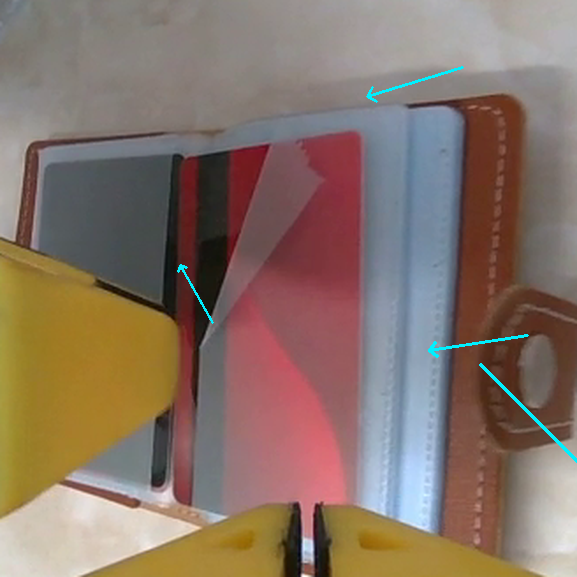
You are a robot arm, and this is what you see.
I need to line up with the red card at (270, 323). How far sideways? 0.8 centimeters left
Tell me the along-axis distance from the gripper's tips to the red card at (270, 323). 6.7 centimeters
